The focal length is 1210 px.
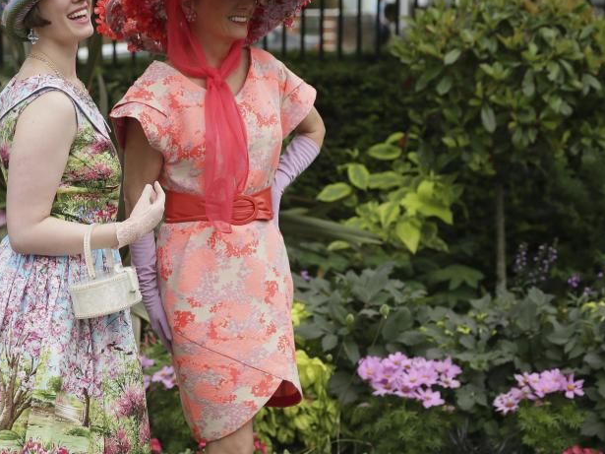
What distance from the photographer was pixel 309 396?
4216mm

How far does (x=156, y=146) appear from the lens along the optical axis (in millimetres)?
2842

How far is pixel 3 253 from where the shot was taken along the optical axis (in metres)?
2.66

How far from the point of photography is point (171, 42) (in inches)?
115

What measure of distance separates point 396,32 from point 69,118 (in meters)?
4.51

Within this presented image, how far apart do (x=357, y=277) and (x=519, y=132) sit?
102cm

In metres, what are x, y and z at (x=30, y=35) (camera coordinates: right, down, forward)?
(-0.61, -0.43, 2.70)

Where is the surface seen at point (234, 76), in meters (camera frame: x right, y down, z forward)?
(-0.17, -0.37, 3.00)

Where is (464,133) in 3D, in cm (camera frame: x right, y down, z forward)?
(70, -40, 529)

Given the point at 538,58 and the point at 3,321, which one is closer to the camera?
the point at 3,321

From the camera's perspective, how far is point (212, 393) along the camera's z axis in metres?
2.88

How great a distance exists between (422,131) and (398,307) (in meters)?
1.40

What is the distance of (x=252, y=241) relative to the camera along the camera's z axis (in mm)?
2943

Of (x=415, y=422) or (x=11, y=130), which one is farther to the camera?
(x=415, y=422)

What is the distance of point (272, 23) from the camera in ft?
10.3

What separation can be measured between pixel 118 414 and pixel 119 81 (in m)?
3.83

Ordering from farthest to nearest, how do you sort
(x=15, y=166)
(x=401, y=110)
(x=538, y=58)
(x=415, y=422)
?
(x=401, y=110) → (x=538, y=58) → (x=415, y=422) → (x=15, y=166)

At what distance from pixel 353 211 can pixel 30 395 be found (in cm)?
353

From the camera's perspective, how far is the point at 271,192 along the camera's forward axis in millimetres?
3065

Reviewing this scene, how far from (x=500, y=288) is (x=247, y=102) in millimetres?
2490

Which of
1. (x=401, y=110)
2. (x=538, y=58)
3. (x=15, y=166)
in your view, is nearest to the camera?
(x=15, y=166)

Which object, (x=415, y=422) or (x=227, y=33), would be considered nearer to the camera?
(x=227, y=33)

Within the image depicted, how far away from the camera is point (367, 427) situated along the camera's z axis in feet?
13.6
